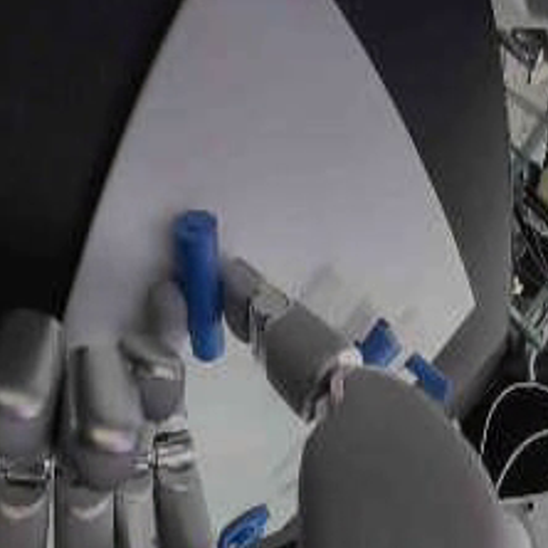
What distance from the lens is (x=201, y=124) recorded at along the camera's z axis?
0.101 m

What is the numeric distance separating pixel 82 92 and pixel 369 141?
4.52 inches

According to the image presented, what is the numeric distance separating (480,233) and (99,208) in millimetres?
298

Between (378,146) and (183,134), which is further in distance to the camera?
(378,146)

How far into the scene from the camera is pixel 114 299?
0.357 ft

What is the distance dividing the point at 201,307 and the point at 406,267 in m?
0.151

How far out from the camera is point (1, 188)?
0.076 m

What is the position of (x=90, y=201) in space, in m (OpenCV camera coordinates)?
(-0.056, -0.021, 0.095)

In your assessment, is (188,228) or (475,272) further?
(475,272)

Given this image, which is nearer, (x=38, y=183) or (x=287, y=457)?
(x=38, y=183)

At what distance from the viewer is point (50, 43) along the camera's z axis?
0.069 meters

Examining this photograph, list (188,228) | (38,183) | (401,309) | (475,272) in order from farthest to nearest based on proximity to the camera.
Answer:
(475,272) → (401,309) → (188,228) → (38,183)

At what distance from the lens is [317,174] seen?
13.8 centimetres

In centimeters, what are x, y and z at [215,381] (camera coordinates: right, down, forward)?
(-3.0, 4.5, 16.8)

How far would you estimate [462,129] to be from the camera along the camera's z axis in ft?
0.610

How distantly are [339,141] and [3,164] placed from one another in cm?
12.0

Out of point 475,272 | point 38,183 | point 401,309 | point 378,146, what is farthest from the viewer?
point 475,272

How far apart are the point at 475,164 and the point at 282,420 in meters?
0.202

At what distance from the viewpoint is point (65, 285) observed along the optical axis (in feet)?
0.329

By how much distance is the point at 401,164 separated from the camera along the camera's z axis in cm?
16.7

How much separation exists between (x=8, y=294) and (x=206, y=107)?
81mm

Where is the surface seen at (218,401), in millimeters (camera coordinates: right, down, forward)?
(-30, 56, 177)

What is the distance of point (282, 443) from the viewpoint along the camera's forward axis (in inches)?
10.13
